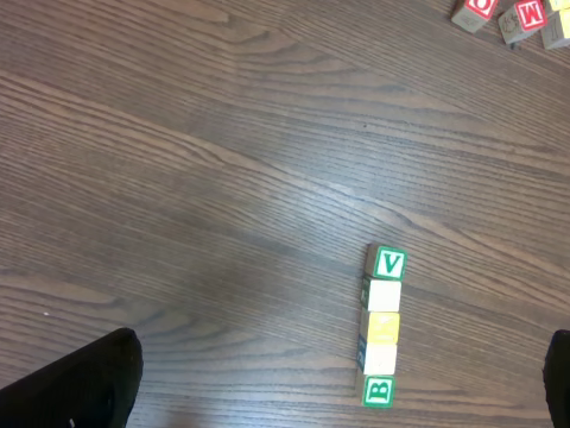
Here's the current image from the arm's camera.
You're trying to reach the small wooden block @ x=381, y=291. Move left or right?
Right.

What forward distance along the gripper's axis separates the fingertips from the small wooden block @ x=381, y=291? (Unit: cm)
Roughly 22.6 centimetres.

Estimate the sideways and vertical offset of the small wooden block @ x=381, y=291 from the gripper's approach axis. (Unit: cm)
Right 4.2 centimetres / down 15.4 centimetres.

